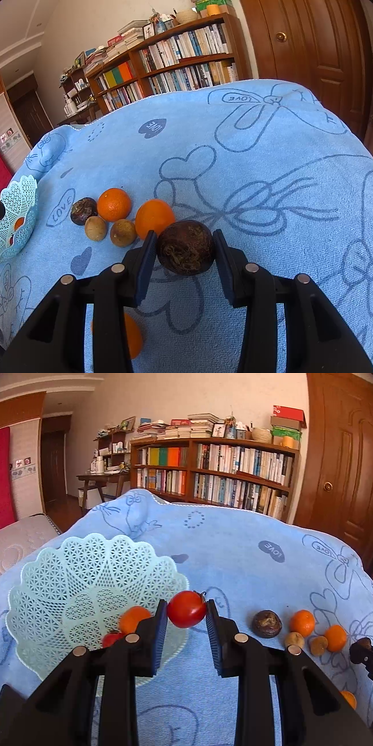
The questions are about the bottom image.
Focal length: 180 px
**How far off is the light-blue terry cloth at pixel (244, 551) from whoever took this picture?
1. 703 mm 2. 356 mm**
2. 356 mm

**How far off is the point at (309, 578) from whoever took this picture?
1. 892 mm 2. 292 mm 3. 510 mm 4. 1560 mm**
2. 292 mm

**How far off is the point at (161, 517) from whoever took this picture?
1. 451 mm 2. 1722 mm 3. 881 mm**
1. 451 mm

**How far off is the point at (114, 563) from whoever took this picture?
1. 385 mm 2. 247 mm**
2. 247 mm

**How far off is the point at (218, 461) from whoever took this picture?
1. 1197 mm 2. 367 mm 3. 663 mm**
1. 1197 mm

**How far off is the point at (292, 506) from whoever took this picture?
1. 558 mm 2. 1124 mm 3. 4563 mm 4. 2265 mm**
2. 1124 mm

